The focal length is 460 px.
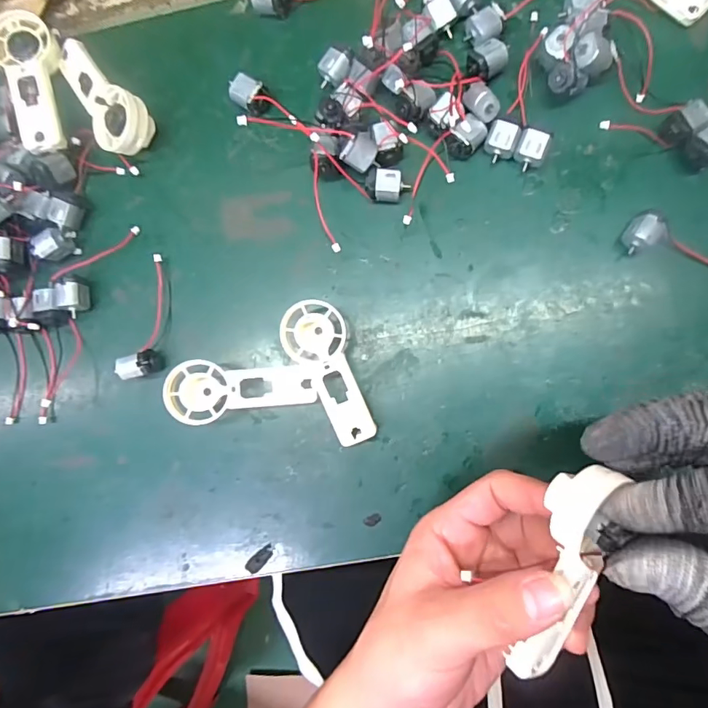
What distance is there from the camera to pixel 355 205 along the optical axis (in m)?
0.315

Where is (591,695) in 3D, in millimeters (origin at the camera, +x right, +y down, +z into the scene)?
(179, 256, 330)

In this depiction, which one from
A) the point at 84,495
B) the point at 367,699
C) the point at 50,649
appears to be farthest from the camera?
the point at 50,649

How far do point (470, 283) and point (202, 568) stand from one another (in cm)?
26.3

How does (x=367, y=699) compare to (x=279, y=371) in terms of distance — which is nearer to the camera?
(x=367, y=699)

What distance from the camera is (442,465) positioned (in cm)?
29.8

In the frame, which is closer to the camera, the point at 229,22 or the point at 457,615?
the point at 457,615

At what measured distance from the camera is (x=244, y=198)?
327mm

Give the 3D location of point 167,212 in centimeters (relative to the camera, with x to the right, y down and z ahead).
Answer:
(-13.0, -10.0, 33.7)

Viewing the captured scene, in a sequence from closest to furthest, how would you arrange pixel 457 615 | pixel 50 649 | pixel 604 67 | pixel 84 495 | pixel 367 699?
pixel 457 615 < pixel 367 699 < pixel 604 67 < pixel 84 495 < pixel 50 649

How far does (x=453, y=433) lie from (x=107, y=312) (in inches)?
10.09

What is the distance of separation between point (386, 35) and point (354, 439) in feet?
0.850

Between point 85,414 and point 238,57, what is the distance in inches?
10.80

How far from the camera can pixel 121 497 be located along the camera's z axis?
327mm

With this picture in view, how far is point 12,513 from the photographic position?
1.119ft

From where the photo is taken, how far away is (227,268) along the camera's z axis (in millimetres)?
329

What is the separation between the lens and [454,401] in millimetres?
299

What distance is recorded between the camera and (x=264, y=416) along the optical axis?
12.58 inches

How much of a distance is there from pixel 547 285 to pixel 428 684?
0.233 meters

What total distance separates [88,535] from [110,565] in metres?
0.025

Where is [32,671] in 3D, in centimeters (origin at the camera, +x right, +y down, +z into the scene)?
(-29.2, 29.1, 44.1)

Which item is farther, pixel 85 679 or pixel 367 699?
pixel 85 679

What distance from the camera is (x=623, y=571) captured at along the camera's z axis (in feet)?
0.558
